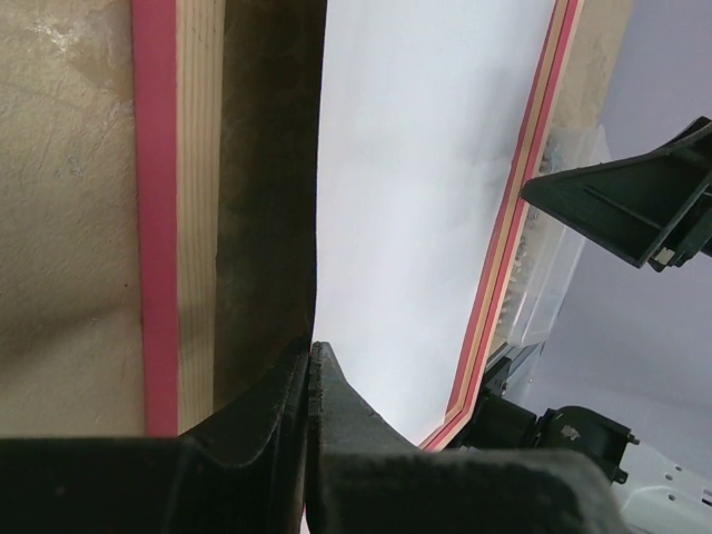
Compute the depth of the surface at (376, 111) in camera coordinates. 0.217 metres
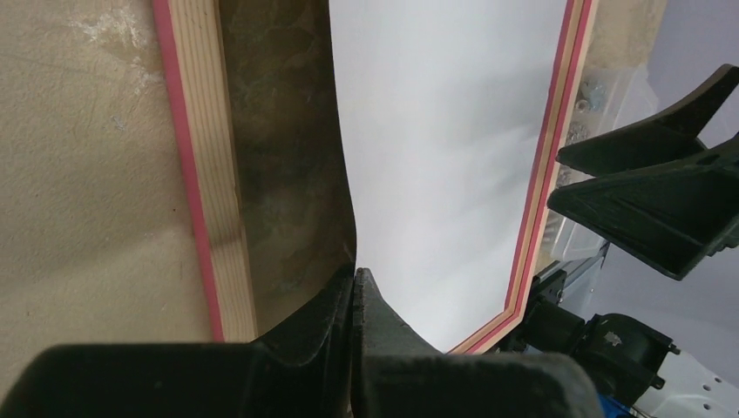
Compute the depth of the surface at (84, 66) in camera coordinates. 0.121 metres
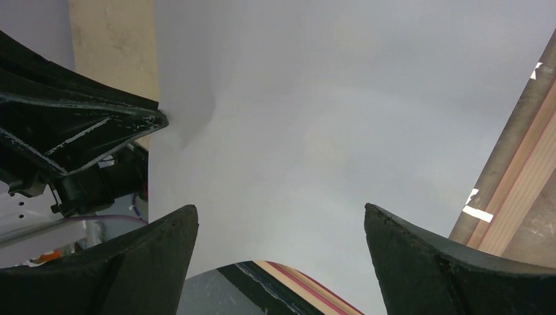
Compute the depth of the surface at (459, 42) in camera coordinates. 0.204 metres
